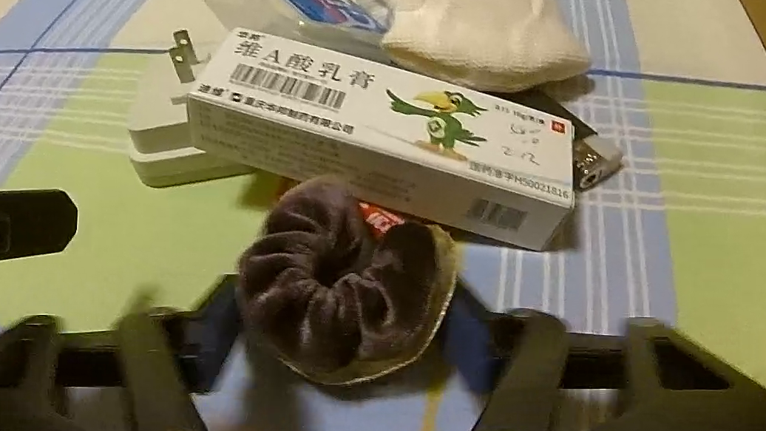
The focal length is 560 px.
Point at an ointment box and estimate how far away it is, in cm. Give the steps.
Pixel: (384, 132)
Edge pixels: (195, 79), (575, 192)
Size in pixels = sqrt((575 - 195)^2 + (192 - 79)^2) = 396 px
Physical size: about 12.7 cm
Distance from the camera = focal length * physical size / size in pixels = 560 * 12.7 / 396 = 18.0 cm
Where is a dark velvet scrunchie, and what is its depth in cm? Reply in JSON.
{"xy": [347, 295], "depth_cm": 12.2}
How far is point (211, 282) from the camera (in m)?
0.19
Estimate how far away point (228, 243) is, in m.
0.20
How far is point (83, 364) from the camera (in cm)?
8.4
